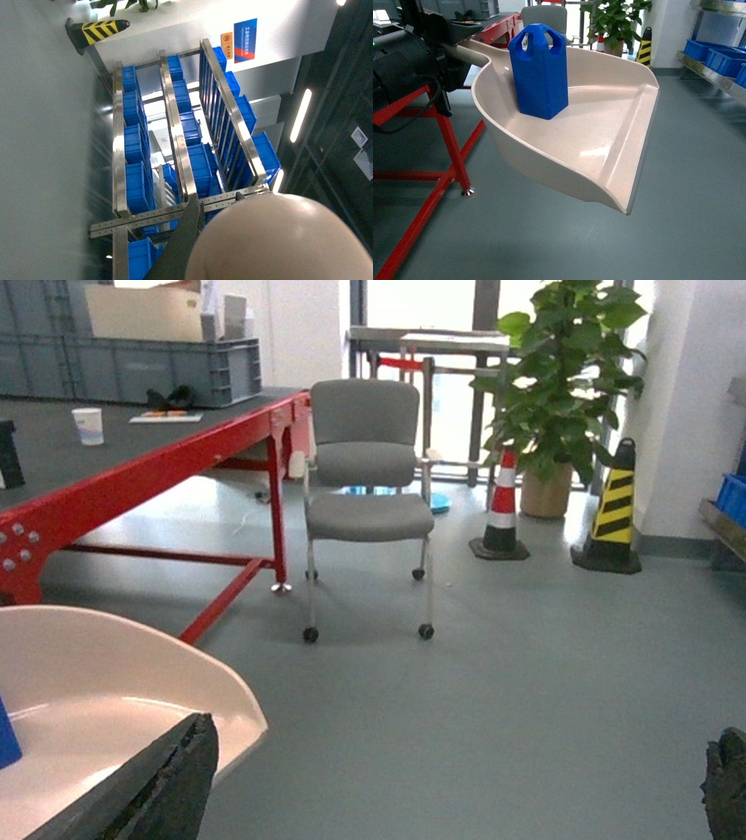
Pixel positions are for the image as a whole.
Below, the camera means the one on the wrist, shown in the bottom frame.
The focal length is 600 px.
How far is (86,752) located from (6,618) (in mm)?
89

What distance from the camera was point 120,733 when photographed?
315 mm

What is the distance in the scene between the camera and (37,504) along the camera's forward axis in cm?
116.8

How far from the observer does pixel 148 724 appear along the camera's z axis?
319 millimetres

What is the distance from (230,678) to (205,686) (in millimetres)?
14

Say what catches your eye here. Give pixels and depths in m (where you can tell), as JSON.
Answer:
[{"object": "grey office chair", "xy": [365, 472]}, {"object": "potted plant", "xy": [560, 353]}, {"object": "tray", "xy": [100, 701], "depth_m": 0.337}]

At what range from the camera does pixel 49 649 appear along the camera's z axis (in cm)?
33.6

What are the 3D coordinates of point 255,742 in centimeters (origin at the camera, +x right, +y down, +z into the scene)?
(-6.3, 9.8, 31.4)

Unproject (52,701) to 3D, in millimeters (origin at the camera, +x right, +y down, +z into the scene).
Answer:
(-178, 79, 334)

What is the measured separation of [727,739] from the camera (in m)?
0.089

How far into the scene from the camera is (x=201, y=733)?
0.299ft

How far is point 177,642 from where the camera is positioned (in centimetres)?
33.2

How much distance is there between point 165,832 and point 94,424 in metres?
1.771

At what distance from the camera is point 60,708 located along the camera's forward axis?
332 millimetres
